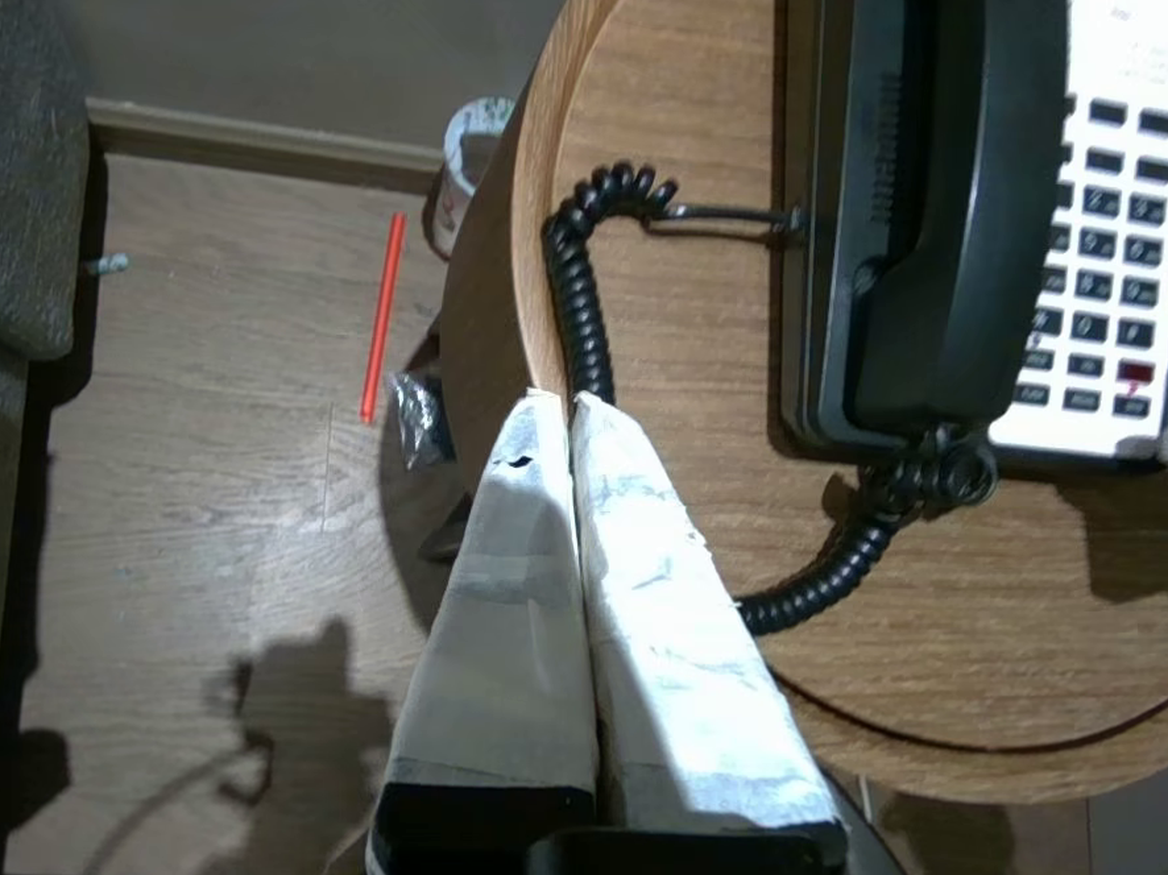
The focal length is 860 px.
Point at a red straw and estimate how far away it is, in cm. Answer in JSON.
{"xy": [398, 220], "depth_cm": 93.7}
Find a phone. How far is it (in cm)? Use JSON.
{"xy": [995, 95], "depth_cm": 27.0}
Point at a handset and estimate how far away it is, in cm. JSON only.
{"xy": [943, 319], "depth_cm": 27.7}
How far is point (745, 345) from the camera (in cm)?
32.9
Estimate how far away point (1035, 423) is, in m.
0.327
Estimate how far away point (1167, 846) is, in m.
0.916
